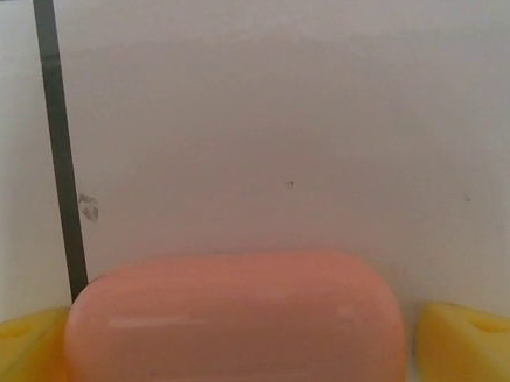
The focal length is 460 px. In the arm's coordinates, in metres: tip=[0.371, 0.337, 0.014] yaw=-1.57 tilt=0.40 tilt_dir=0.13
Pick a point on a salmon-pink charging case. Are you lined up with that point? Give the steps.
Salmon-pink charging case: pixel (235, 347)
Spot straight below the gripper: (249, 329)
Error right in the image ≈ -0.001 m
Error up in the image ≈ 0.006 m (as if seen from straight overhead; perspective puts the point's pixel below the landing spot)
Image right, in the arm's axes = (cos(yaw), sin(yaw)) = (cos(-1.57), sin(-1.57)) = (0.001, -1.000)
Image up, in the arm's axes = (-sin(yaw), cos(yaw)) = (1.000, 0.001)
Move = error right × image right + error up × image up = -0.001 × (0.001, -1.000) + 0.006 × (1.000, 0.001) = (0.006, 0.001) m
Target = tip + move = (0.371, 0.337) + (0.006, 0.001) = (0.377, 0.338) m
Length of the move = √(0.006² + 0.001²) = 0.006 m
Lined up (within 0.02 m)? 0.006 < 0.02, so yes
